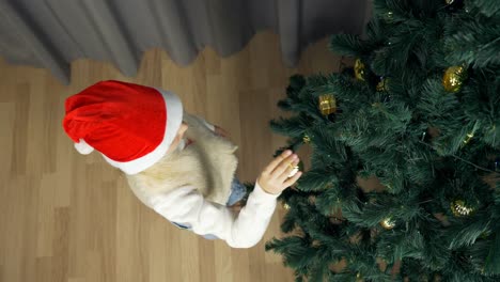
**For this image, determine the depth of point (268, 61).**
2.54 meters

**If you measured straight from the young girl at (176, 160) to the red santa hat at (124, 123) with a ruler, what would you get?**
0.26 meters

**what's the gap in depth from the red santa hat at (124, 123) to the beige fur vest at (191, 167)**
0.27 meters

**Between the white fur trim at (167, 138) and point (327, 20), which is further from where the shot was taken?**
point (327, 20)

